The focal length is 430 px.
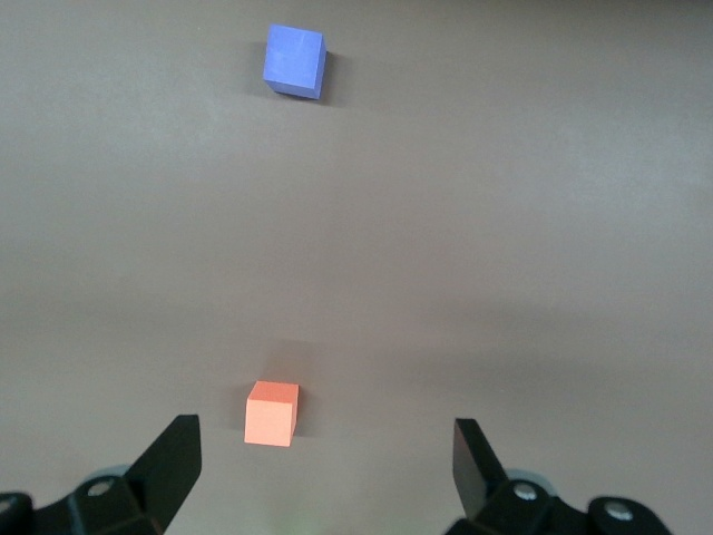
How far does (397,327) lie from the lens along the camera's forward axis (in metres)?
0.605

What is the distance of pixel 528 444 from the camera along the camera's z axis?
2.097 feet

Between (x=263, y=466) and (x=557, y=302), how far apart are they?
1.612 feet

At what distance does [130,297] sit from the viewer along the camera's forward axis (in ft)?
1.950

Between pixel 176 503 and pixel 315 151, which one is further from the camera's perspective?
pixel 315 151

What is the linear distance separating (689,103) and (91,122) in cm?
77.2

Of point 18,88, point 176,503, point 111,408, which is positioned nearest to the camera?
point 176,503

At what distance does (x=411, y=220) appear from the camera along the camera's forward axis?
578 millimetres

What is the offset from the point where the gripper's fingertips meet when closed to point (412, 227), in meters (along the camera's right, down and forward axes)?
(0.082, -0.115, 0.416)

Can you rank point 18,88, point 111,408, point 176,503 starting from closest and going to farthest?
point 176,503 < point 18,88 < point 111,408

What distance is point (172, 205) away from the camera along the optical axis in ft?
1.876

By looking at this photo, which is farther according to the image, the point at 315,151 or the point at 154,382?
the point at 154,382

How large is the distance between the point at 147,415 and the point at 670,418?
771 mm

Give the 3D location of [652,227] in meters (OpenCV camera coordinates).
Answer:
(0.399, -0.056, 0.581)

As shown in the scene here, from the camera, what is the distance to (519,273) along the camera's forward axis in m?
0.592

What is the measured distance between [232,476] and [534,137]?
25.48 inches

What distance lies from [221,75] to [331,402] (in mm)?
467

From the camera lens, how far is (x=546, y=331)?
60.7 cm

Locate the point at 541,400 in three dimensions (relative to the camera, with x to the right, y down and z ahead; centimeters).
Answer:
(26.7, 19.2, 62.7)

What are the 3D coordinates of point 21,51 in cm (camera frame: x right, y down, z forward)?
(-42.2, -27.2, 53.5)

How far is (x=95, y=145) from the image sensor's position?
557mm

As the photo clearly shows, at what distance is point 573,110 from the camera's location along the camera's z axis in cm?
55.3

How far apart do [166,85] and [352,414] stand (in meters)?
0.511

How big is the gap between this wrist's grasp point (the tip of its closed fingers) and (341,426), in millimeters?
499

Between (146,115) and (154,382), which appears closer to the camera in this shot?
(146,115)

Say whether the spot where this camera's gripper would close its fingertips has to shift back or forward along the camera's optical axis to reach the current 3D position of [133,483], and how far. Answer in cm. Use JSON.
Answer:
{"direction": "back", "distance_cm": 5.0}

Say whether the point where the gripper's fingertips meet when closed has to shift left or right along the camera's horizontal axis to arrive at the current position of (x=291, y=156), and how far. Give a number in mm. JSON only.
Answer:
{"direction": "left", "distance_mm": 78}
